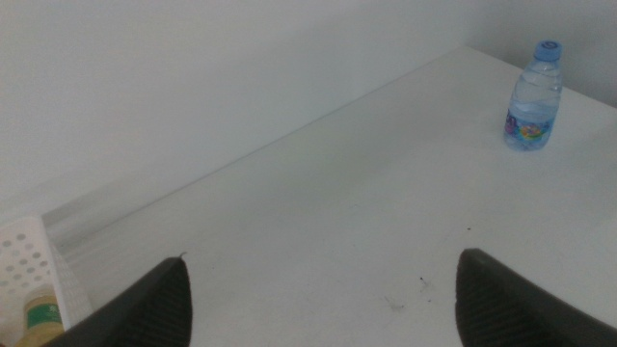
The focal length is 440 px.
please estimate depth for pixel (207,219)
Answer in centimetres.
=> In camera coordinates, pixel (207,219) has a depth of 66 centimetres.
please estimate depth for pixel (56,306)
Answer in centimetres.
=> In camera coordinates, pixel (56,306) has a depth of 52 centimetres.
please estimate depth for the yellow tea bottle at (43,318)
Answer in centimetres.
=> In camera coordinates, the yellow tea bottle at (43,318) has a depth of 50 centimetres.
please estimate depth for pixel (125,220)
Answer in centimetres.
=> In camera coordinates, pixel (125,220) has a depth of 69 centimetres.
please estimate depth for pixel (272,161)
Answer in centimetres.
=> In camera coordinates, pixel (272,161) has a depth of 73 centimetres.
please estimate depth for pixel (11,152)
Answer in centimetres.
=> In camera coordinates, pixel (11,152) has a depth of 54 centimetres.
